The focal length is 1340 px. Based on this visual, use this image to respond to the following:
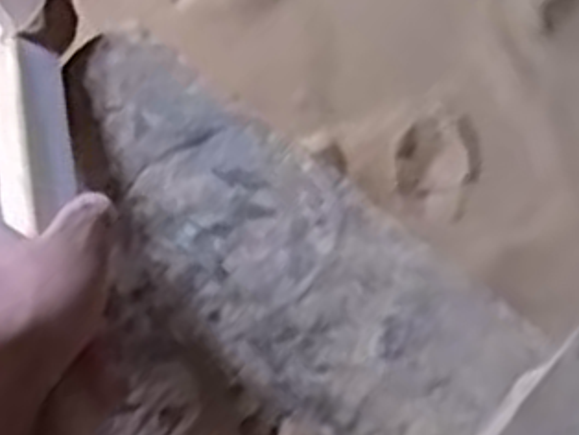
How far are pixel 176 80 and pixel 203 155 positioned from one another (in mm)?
41

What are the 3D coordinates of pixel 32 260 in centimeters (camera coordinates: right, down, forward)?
(-9.5, 1.6, 48.7)

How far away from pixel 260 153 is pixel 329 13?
0.726ft

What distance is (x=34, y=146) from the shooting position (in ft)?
1.891

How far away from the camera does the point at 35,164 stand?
22.35 inches

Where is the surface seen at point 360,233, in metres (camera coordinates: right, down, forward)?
(0.032, 0.007, 0.624)

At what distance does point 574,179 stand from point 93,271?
404 mm

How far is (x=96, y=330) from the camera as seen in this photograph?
491 mm

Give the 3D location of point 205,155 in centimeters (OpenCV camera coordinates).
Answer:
(-3.9, -2.9, 62.8)

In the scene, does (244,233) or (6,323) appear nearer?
(6,323)

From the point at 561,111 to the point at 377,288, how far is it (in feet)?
0.854

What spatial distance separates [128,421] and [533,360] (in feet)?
0.593

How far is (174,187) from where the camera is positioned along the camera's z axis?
0.620 m

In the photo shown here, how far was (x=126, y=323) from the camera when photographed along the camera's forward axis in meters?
0.590

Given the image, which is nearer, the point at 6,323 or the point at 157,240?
the point at 6,323

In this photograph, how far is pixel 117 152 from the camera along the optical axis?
24.49 inches

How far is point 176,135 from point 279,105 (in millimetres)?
184

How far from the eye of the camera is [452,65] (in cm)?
82.6

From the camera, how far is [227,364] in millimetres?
595

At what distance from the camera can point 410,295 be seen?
0.614m
